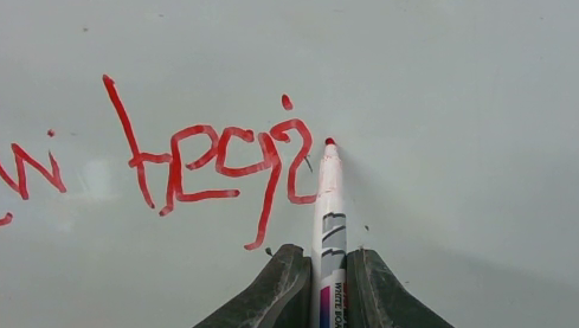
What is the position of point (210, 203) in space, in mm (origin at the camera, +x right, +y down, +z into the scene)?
(-31, 16, 209)

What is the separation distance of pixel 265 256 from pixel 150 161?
0.060 meters

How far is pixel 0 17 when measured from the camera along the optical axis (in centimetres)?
18.8

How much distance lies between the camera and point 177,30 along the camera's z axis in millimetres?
180

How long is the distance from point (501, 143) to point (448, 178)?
0.023 metres

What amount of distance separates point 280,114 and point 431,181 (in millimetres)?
62

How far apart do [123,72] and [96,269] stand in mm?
93

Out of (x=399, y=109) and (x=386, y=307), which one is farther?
(x=399, y=109)

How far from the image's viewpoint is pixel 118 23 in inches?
7.17

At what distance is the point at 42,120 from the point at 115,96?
32 millimetres

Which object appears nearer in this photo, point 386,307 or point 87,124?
point 386,307

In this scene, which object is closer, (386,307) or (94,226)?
(386,307)

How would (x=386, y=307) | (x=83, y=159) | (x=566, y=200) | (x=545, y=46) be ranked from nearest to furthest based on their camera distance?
(x=386, y=307) < (x=545, y=46) < (x=566, y=200) < (x=83, y=159)

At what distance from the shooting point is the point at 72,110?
0.200 m

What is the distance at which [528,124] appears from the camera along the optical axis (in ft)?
0.570

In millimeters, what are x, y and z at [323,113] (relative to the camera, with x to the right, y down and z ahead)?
(13, -18, 185)

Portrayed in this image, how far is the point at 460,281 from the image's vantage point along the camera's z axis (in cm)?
20.8

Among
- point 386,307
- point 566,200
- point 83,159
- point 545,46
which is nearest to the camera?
point 386,307

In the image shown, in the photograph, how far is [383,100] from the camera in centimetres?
17.9

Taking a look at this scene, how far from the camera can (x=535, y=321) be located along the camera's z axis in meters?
0.211

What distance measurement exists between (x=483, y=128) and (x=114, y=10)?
0.133 m

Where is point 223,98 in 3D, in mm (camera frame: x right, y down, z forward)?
(-23, -23, 188)

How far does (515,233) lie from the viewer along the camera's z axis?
193 mm
